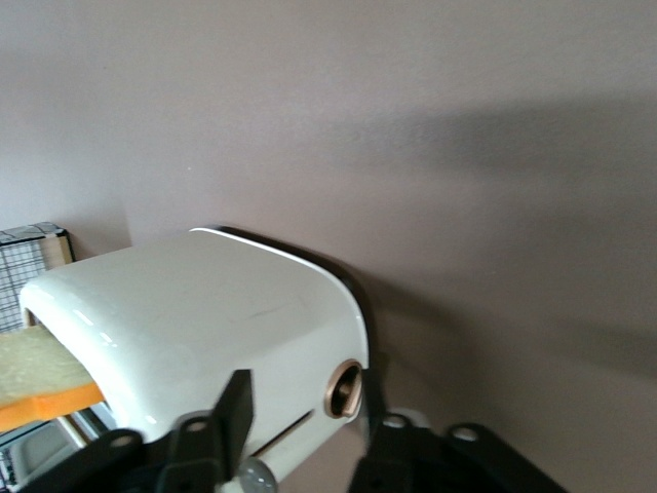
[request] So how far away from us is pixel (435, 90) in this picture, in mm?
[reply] About 223 millimeters
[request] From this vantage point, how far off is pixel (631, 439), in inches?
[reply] About 7.8 inches
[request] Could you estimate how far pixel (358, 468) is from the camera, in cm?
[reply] About 8.0 centimeters
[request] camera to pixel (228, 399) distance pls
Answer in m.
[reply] About 0.127 meters
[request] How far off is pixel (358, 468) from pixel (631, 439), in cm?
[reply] About 19.5 centimeters
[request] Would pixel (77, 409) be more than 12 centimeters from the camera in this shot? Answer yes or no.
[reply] Yes
